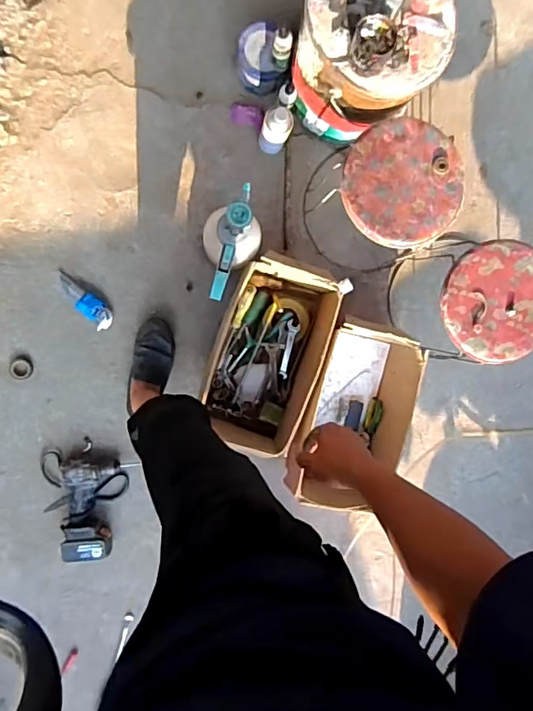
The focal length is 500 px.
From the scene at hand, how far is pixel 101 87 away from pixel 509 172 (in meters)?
1.027

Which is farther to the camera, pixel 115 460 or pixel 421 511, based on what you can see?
pixel 115 460

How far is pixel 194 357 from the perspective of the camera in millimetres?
1283

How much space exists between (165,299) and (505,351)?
793 millimetres

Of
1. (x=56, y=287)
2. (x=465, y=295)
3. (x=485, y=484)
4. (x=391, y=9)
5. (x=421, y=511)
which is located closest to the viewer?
(x=421, y=511)

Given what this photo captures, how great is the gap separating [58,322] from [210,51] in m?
0.742

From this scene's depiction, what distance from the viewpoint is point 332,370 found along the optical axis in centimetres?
130.2

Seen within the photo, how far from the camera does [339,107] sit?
3.392ft

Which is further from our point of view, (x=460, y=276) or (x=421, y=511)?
(x=460, y=276)

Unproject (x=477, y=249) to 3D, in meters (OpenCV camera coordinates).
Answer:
(0.447, -0.224, 1.067)

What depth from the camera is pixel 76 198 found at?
1.202m

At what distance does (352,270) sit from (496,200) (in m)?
0.423

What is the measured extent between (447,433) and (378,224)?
0.643 meters

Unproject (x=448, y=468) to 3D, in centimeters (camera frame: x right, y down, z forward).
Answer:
(49.5, 30.8, 137.2)

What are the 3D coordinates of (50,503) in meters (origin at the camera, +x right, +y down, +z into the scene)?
(-0.542, 0.371, 1.266)

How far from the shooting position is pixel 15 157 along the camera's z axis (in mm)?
1167

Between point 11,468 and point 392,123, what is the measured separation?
3.873 ft

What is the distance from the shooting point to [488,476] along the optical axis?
139.5 centimetres

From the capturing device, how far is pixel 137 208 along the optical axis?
4.020ft

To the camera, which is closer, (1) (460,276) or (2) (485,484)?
(1) (460,276)

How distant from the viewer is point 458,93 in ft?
4.163

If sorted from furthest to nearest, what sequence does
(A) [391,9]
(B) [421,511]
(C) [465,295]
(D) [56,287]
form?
1. (D) [56,287]
2. (C) [465,295]
3. (A) [391,9]
4. (B) [421,511]

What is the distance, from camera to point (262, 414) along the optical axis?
1.264m
